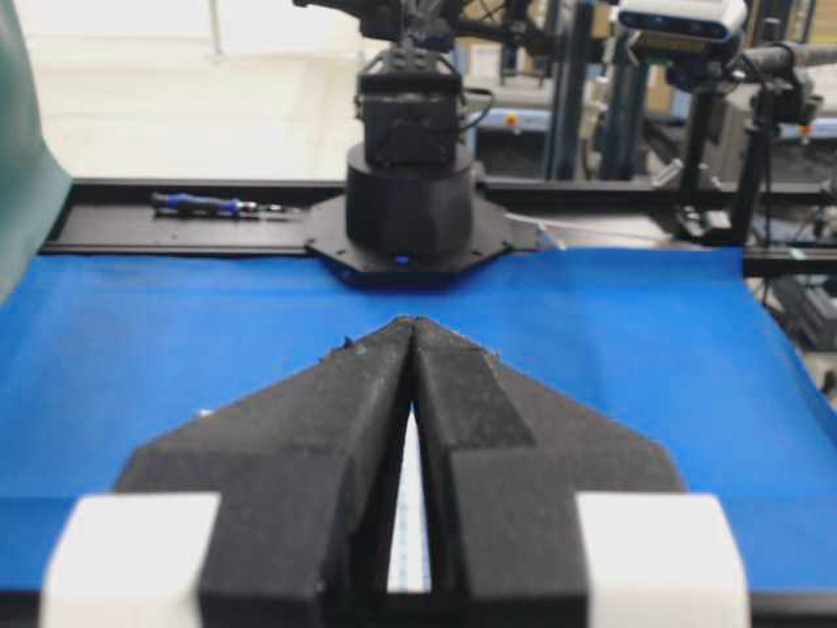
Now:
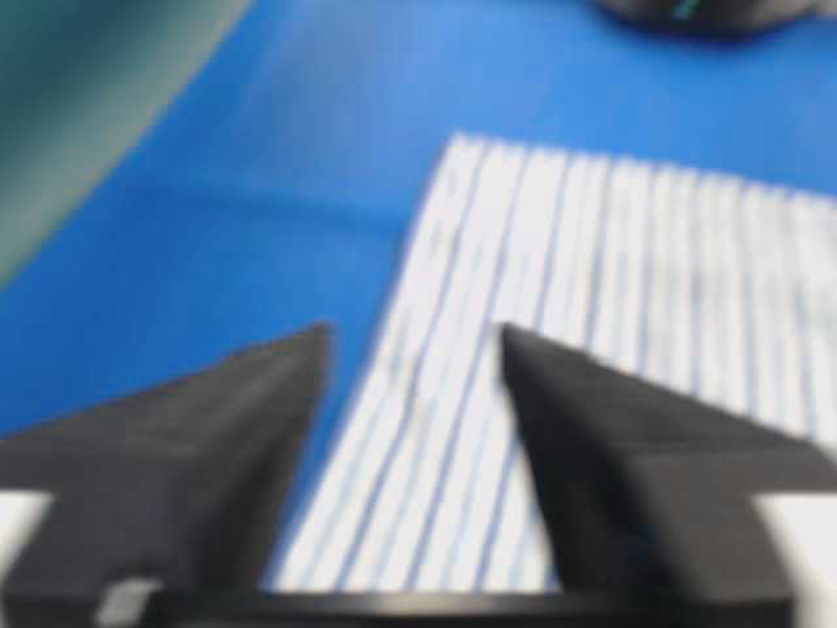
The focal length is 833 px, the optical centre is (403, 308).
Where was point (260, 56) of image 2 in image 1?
[25, 351]
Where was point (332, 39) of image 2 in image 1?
[95, 327]
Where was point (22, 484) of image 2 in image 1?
on the gripper
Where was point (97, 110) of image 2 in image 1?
out of view
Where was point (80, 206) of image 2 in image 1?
out of view
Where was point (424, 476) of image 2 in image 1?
out of view
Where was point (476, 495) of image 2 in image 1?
out of view
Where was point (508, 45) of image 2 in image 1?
[257, 313]
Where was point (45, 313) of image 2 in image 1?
out of view
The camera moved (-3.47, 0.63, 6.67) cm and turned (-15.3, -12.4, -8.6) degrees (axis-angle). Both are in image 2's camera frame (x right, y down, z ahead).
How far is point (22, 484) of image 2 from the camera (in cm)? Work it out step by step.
In image 1: it moves with the camera, so can't triangulate
Depth by eye ≈ 9.2 cm
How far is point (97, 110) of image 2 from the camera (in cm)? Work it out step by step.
In image 1: out of view, so can't triangulate
Depth by eye ≈ 52.3 cm
